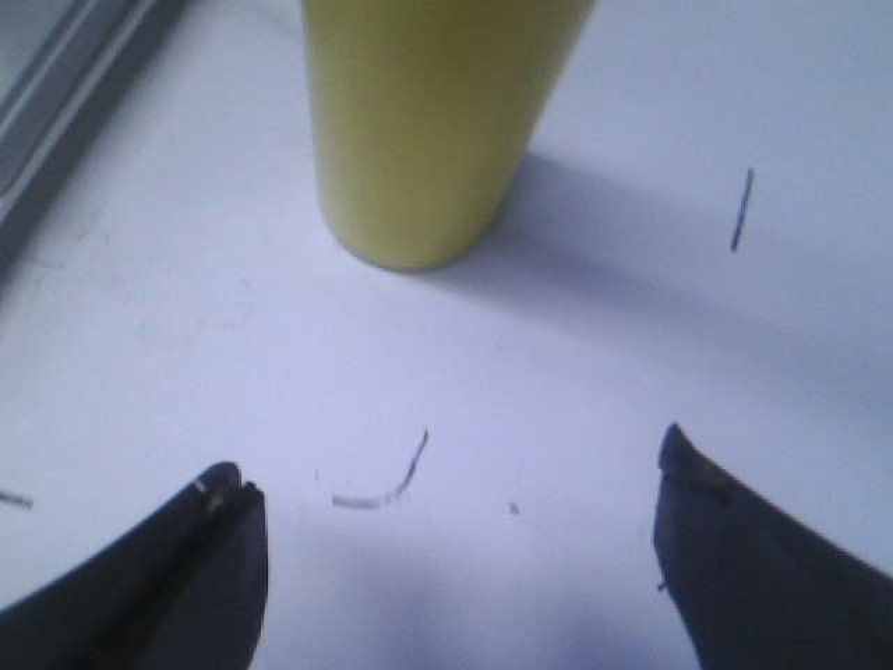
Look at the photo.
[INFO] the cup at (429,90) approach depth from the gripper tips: 0.046 meters.
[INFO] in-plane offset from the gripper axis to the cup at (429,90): Left: 0.006 meters; up: 0.065 meters.
